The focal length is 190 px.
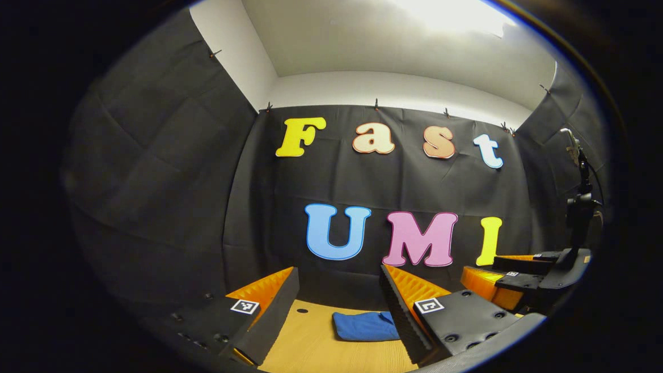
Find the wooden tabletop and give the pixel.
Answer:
[316,350]

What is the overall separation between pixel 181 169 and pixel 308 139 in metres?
0.74

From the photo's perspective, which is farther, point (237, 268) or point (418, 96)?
point (418, 96)

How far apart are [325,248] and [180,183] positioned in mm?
813

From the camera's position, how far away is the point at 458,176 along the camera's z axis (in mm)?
807

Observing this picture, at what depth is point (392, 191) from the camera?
0.89m

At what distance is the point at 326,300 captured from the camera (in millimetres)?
778

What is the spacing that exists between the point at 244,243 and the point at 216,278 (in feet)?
1.01

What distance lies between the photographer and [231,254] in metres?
0.85

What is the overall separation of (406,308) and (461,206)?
0.94 m

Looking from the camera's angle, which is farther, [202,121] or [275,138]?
[275,138]

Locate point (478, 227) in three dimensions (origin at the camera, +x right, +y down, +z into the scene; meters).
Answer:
(0.770, 0.241, 0.694)

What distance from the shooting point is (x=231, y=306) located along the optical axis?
6.1 cm

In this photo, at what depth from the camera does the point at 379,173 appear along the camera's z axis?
92.8 cm

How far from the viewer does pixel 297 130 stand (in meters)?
1.08

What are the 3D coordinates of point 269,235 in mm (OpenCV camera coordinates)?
(-344, 307, 930)

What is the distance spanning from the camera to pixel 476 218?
713 mm

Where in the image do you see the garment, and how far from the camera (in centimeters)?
(366, 325), 51.8 centimeters

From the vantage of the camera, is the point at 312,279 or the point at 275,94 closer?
the point at 312,279
